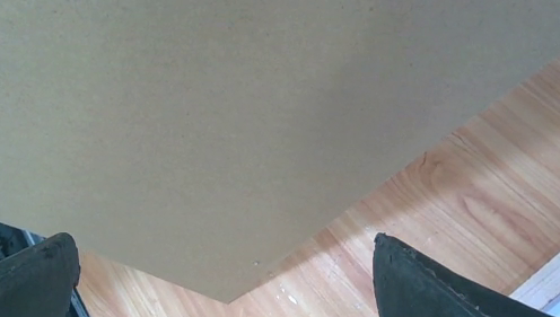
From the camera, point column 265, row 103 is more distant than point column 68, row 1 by 0.036 m.
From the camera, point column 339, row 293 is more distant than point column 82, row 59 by 0.140 m.
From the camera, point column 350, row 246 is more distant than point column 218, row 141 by 0.103 m.
